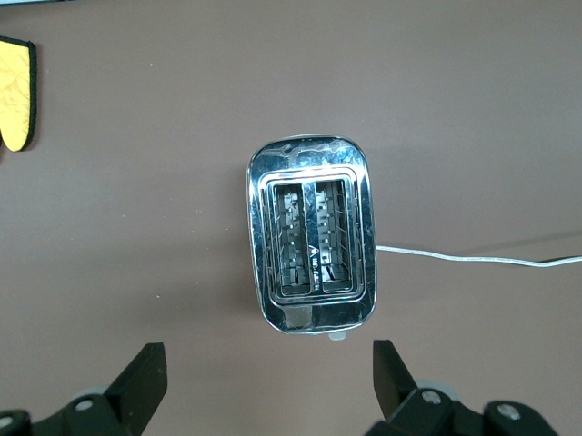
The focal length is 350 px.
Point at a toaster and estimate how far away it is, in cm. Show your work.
Position in the image: (311, 237)
Edges: (301, 135), (324, 333)
Size in the image = sqrt((324 - 301)**2 + (333 - 135)**2) = 199 px
Actual size ~ 24.8 cm
Distance = focal length * actual size / size in the image = 350 * 24.8 / 199 = 43.6 cm
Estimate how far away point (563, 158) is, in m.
0.603
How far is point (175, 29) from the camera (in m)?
0.590
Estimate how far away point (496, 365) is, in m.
0.631
